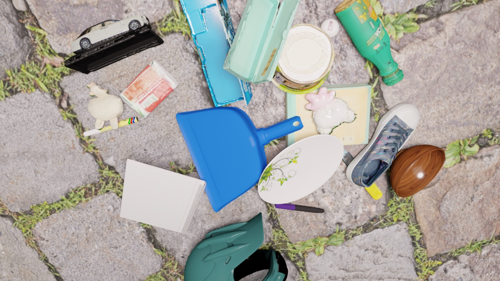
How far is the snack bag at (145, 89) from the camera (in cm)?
80.5
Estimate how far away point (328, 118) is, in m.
0.818
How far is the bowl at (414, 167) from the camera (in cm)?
87.2
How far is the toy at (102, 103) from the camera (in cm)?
80.5
